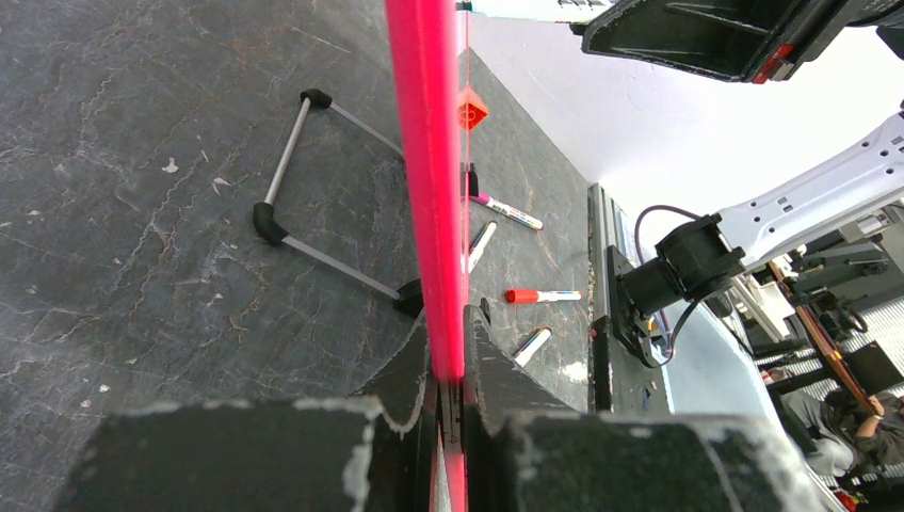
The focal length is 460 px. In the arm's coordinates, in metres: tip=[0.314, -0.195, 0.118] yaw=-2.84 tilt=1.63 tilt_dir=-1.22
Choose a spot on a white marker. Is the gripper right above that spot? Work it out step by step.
White marker: at (484, 235)
Going straight down, the gripper lands at: (293, 429)
Error right in the image ≈ 0.133 m
Error up in the image ≈ 0.223 m
Image right, in the arm's axes = (cos(yaw), sin(yaw)) = (cos(-2.84), sin(-2.84)) = (-0.955, -0.297)
Image up, in the arm's axes = (-sin(yaw), cos(yaw)) = (0.297, -0.955)
Move = error right × image right + error up × image up = 0.133 × (-0.955, -0.297) + 0.223 × (0.297, -0.955) = (-0.061, -0.252) m
New position = tip + move = (0.314, -0.195) + (-0.061, -0.252) = (0.253, -0.447) m
Length of the move = √((-0.061)² + (-0.252)²) = 0.259 m
Lined up (within 0.02 m)? 0.259 ≥ 0.02, so no
